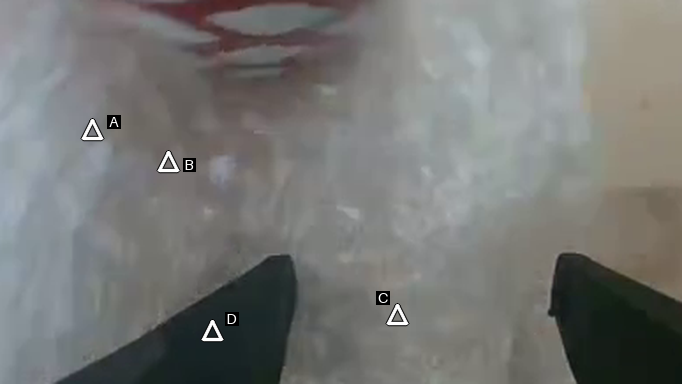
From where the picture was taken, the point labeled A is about eleven centimetres away.
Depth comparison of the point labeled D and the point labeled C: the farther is the point labeled C.
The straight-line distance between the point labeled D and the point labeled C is five centimetres.
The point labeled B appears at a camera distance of eleven centimetres.
